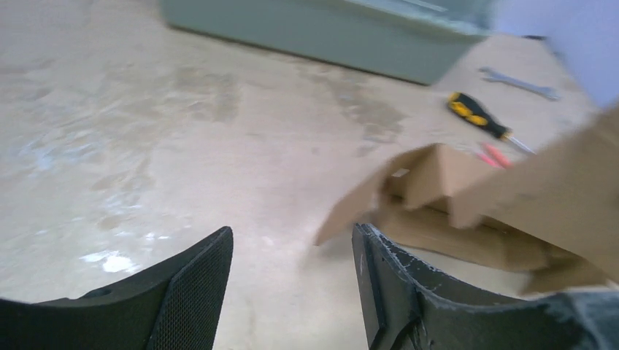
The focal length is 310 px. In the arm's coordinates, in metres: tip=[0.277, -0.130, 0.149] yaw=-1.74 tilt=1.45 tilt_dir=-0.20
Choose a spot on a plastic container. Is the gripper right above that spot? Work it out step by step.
Plastic container: at (401, 39)
Going straight down, the gripper lands at: (258, 298)
Error right in the picture ≈ 0.140 m
Error up in the picture ≈ 0.311 m
Picture right, in the arm's axes = (cos(yaw), sin(yaw)) = (cos(-1.74), sin(-1.74)) = (-0.168, -0.986)
Picture up, in the arm's axes = (-sin(yaw), cos(yaw)) = (0.986, -0.168)
Move = error right × picture right + error up × picture up = 0.140 × (-0.168, -0.986) + 0.311 × (0.986, -0.168) = (0.283, -0.190) m
New position = tip + move = (0.277, -0.130) + (0.283, -0.190) = (0.560, -0.320) m
Length of the move = √(0.283² + (-0.190)²) = 0.341 m
Lined up (within 0.02 m)? 0.341 ≥ 0.02, so no
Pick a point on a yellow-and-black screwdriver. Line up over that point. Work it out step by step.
Yellow-and-black screwdriver: at (465, 107)
Going straight down, the gripper lands at: (258, 298)
Error right in the picture ≈ 0.266 m
Error up in the picture ≈ 0.277 m
Picture right, in the arm's axes = (cos(yaw), sin(yaw)) = (cos(-1.74), sin(-1.74)) = (-0.168, -0.986)
Picture up, in the arm's axes = (-sin(yaw), cos(yaw)) = (0.986, -0.168)
Move = error right × picture right + error up × picture up = 0.266 × (-0.168, -0.986) + 0.277 × (0.986, -0.168) = (0.228, -0.309) m
New position = tip + move = (0.277, -0.130) + (0.228, -0.309) = (0.505, -0.439) m
Length of the move = √(0.228² + (-0.309)²) = 0.384 m
Lined up already (within 0.02 m)? 0.384 ≥ 0.02, so no
